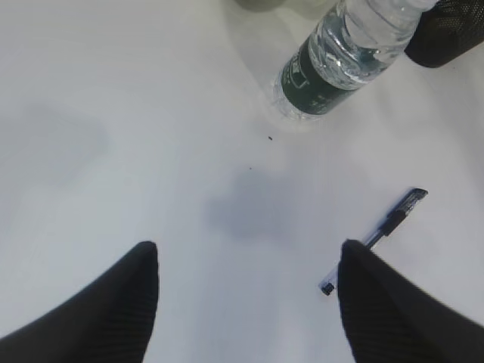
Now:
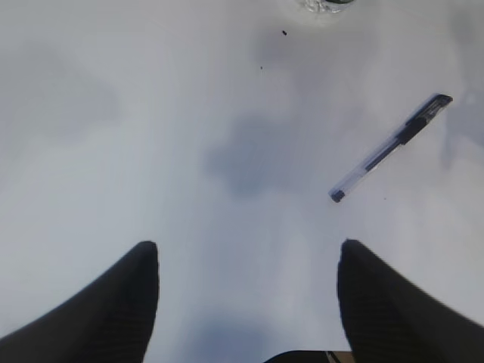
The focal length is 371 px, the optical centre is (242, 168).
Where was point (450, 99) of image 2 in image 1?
[425, 192]
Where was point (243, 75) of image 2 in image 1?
[234, 176]
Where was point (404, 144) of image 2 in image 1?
[387, 235]
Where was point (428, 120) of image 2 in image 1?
[407, 213]
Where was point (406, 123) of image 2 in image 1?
[387, 215]
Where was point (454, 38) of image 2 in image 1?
[423, 138]
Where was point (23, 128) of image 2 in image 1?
[30, 232]
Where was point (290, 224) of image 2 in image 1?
[283, 318]
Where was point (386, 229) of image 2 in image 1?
hidden
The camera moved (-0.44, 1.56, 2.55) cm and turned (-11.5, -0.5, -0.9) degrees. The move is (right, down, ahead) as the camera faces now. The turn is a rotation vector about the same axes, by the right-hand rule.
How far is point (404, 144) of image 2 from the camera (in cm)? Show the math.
Match in image 1: (387, 235)
Lens distortion: small
Without the rotation = (387, 235) rotated by (11.5, 0.5, 0.9) degrees = (388, 162)
Shift in y = 162 − 144 = 18 px
Pixels from centre = 162 − 168 = -6 px
Depth = (focal length × move down − pixels from centre × move ahead) / shift = (371 × 1.56 − (-6) × 2.55) / 18 = (578.76 − (-15.3)) / 18 = 594.06 / 18 = 33.0 cm
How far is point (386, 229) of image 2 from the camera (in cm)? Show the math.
Match in image 1: hidden, so can't triangulate
Depth by eye ≈ 33.7 cm
